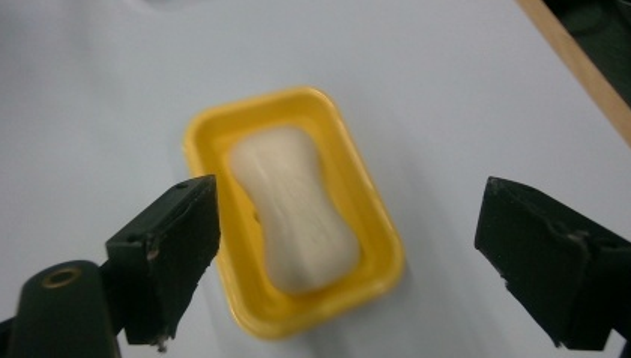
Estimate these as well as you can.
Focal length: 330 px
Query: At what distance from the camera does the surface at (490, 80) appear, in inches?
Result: 11
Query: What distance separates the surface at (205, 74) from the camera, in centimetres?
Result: 24
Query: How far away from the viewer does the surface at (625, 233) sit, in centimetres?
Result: 24
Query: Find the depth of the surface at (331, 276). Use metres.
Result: 0.16
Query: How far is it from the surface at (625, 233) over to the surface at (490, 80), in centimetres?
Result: 15
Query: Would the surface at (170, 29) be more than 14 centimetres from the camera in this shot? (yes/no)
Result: yes
